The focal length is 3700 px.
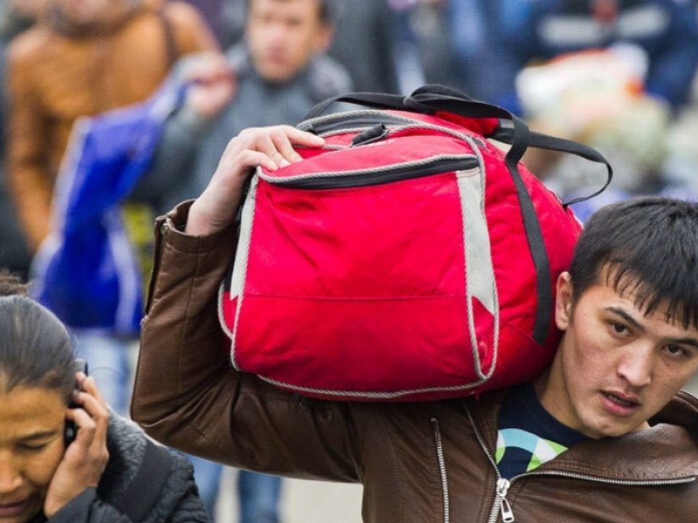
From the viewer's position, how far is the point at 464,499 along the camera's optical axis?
20.4 ft

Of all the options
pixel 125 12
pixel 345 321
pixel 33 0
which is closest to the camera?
pixel 345 321

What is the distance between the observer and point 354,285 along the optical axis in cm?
593

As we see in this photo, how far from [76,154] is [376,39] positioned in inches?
157

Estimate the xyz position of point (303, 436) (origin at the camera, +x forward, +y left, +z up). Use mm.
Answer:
(6558, 81, -310)

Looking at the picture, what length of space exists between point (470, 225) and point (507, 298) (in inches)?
6.2

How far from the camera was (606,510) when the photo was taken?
6.16 m

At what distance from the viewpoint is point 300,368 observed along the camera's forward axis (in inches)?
240

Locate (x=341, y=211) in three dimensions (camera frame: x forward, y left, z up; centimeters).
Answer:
(594, 1, 8)

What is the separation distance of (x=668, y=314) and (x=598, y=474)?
1.06ft

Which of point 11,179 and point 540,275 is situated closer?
point 540,275

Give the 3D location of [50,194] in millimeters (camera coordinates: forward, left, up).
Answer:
(15269, 1235, 276)

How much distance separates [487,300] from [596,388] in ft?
0.80

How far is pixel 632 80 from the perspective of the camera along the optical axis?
1660 centimetres

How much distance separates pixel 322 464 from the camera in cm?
665

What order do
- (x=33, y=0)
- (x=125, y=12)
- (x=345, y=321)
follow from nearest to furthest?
(x=345, y=321) → (x=125, y=12) → (x=33, y=0)

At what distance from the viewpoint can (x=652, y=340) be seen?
19.7 ft

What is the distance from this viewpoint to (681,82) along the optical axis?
20.9m

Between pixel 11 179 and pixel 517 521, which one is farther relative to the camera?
pixel 11 179

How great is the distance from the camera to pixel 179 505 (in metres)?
6.51

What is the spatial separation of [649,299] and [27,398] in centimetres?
105

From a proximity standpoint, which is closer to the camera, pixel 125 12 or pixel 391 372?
pixel 391 372

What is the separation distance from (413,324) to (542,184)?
56 centimetres
